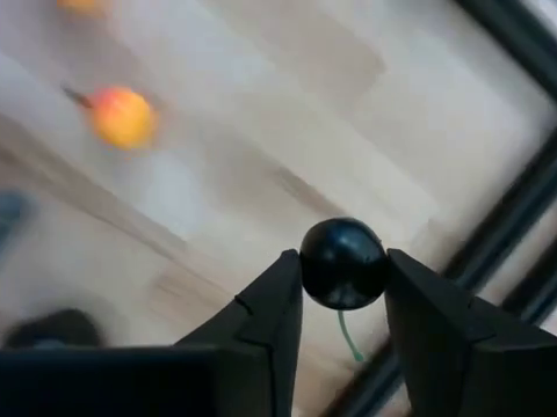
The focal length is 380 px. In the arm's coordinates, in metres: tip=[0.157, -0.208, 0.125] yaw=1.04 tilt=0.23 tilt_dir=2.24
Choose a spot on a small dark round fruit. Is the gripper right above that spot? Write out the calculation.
Small dark round fruit: at (341, 257)
Spot straight below the gripper: (352, 271)
Offset right in the picture ≈ -0.005 m
Offset up in the picture ≈ 0.006 m
Picture right, in the arm's axes = (cos(yaw), sin(yaw)) = (cos(1.04), sin(1.04)) = (0.506, 0.862)
Picture up, in the arm's axes = (-sin(yaw), cos(yaw)) = (-0.862, 0.506)
Move = offset right × picture right + offset up × picture up = -0.005 × (0.506, 0.862) + 0.006 × (-0.862, 0.506) = (-0.008, -0.001) m
Goal = tip + move = (0.157, -0.208) + (-0.008, -0.001) = (0.149, -0.209) m
Distance to move = √((-0.008)² + (-0.001)²) = 0.008 m
Lined up (within 0.02 m)? 0.008 < 0.02, so yes
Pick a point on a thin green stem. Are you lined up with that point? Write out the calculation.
Thin green stem: at (347, 336)
Spot straight below the gripper: (352, 271)
Offset right in the picture ≈ 0.024 m
Offset up in the picture ≈ -0.094 m
Picture right, in the arm's axes = (cos(yaw), sin(yaw)) = (cos(1.04), sin(1.04)) = (0.506, 0.862)
Picture up, in the arm's axes = (-sin(yaw), cos(yaw)) = (-0.862, 0.506)
Move = offset right × picture right + offset up × picture up = 0.024 × (0.506, 0.862) + (-0.094) × (-0.862, 0.506) = (0.093, -0.027) m
Goal = tip + move = (0.157, -0.208) + (0.093, -0.027) = (0.250, -0.235) m
Distance to move = √(0.093² + (-0.027)²) = 0.097 m
Lined up (within 0.02 m)? 0.097 ≥ 0.02, so no
